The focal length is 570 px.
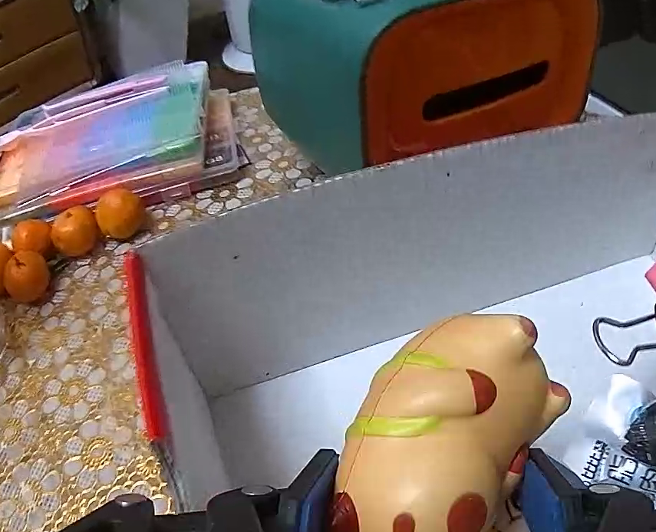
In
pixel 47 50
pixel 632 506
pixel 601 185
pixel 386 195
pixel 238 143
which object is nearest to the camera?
pixel 632 506

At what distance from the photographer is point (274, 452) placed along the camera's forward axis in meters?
0.261

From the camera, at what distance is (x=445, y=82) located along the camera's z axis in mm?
295

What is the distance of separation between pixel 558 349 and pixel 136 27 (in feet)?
4.661

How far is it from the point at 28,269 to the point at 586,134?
34.1 centimetres

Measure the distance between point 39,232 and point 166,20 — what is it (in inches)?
48.84

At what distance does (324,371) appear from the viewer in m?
0.289

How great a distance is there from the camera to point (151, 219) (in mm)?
401

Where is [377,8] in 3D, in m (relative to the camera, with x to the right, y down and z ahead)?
(0.020, -0.126, 0.261)

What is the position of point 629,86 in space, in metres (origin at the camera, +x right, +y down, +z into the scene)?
(0.939, -0.607, 1.607)

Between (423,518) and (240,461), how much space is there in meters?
0.168

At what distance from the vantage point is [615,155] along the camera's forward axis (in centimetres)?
25.2

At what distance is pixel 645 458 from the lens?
20.4 cm

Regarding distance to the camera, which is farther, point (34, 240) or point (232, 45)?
point (232, 45)

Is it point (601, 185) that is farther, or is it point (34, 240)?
point (34, 240)

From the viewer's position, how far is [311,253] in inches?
9.55

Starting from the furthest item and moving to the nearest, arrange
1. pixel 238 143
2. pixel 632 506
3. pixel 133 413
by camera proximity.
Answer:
pixel 238 143
pixel 133 413
pixel 632 506

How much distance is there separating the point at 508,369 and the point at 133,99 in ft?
1.272

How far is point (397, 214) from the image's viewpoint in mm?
242

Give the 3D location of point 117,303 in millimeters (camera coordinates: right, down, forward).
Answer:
(-134, 21, 347)

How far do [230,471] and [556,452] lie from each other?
0.500 feet

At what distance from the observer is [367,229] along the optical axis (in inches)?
9.57

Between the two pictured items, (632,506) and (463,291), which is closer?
(632,506)
